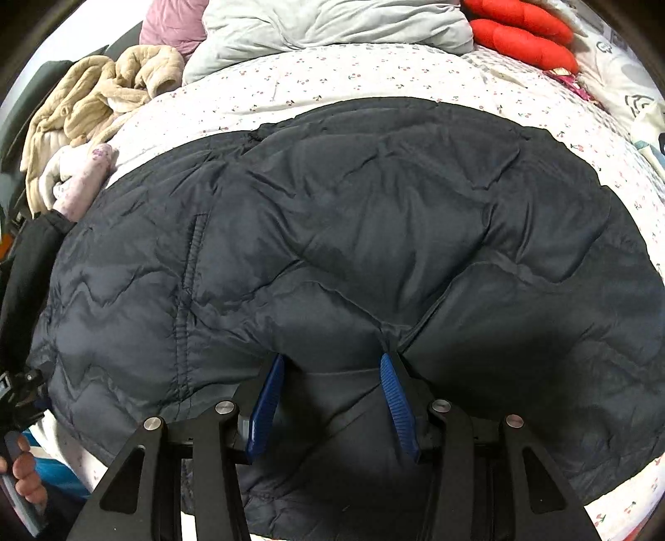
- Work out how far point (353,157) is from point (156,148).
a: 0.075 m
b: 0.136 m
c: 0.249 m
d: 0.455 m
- d
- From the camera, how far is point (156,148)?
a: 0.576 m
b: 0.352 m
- b
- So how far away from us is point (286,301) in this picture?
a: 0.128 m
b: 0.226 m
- a
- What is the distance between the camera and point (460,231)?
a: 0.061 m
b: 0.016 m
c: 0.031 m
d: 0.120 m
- d
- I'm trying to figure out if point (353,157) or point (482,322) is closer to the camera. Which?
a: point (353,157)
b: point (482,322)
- b
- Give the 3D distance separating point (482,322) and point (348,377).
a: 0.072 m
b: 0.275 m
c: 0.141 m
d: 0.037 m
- a
